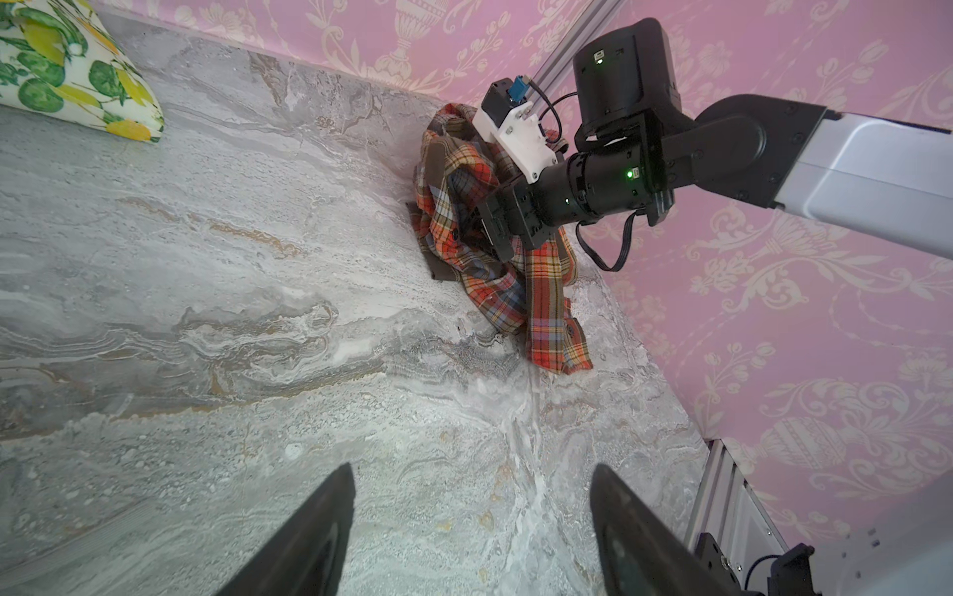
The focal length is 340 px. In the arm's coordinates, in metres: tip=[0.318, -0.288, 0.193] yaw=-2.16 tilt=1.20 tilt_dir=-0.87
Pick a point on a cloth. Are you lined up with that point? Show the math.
Cloth: pixel (514, 290)
Spot straight below the gripper: (304, 530)
Gap right in the picture ≈ 0.160 m
Gap up in the picture ≈ 0.219 m
Picture right, in the arm's axes = (cos(yaw), sin(yaw)) = (cos(-2.16), sin(-2.16)) = (-0.556, -0.831)
Picture up, in the arm's axes = (-sin(yaw), cos(yaw)) = (0.831, -0.556)
Move = gap right × picture right + gap up × picture up = 0.160 × (-0.556, -0.831) + 0.219 × (0.831, -0.556) = (0.093, -0.255) m
New position = tip + move = (0.318, -0.288) + (0.093, -0.255) = (0.411, -0.543) m
Distance to move = √(0.093² + (-0.255)²) = 0.271 m
Lined up (within 0.02 m)? 0.271 ≥ 0.02, so no
